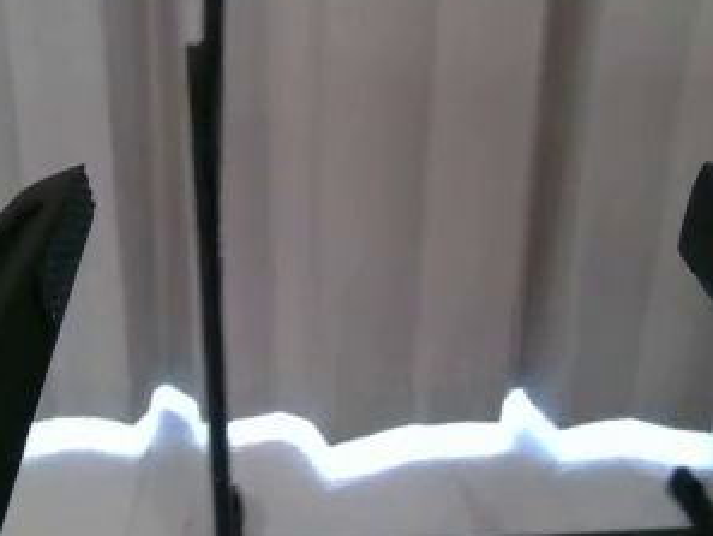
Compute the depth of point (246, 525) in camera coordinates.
Roughly 1.20 m.
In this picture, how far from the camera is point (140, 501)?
Roughly 1.22 m.
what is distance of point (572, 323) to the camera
Roughly 1.31 m.
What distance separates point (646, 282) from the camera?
Roughly 1.30 m.
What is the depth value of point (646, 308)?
Roughly 1.32 m.
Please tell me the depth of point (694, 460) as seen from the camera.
Roughly 1.36 m.
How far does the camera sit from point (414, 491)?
Roughly 1.28 m.
